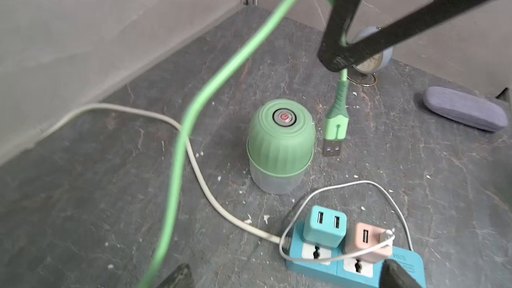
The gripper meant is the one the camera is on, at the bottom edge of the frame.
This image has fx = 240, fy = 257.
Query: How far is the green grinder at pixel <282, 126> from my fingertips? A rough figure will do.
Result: 20cm
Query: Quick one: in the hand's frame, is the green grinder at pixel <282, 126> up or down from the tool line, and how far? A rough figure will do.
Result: down 3cm
